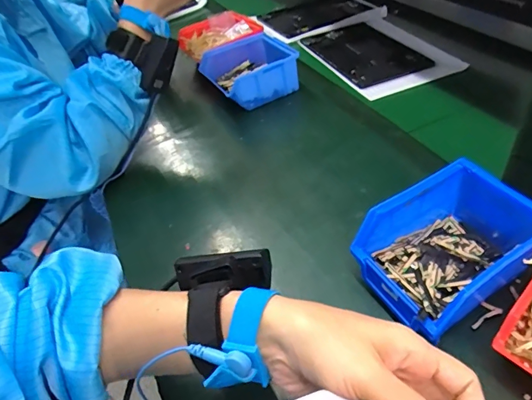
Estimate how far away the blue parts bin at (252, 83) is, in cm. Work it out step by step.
Endpoints: (215, 86), (297, 51)
Actual size: about 14.9 cm
Size in the image = sqrt((297 - 215)^2 + (86 - 51)^2) = 89 px
Focal length: about 400 px
Distance = focal length * actual size / size in the image = 400 * 14.9 / 89 = 67.0 cm
